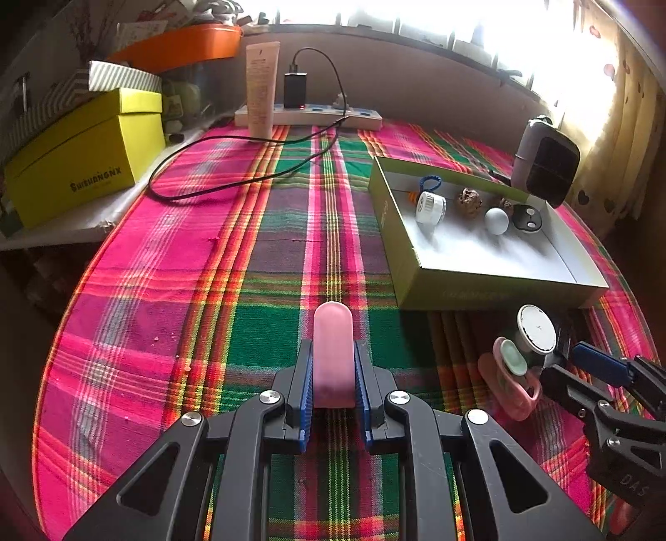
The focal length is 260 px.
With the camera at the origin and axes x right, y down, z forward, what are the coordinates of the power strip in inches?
(-1.3, -11.0, 14.2)
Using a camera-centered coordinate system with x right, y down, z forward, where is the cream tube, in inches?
(-3.8, -8.4, 11.2)
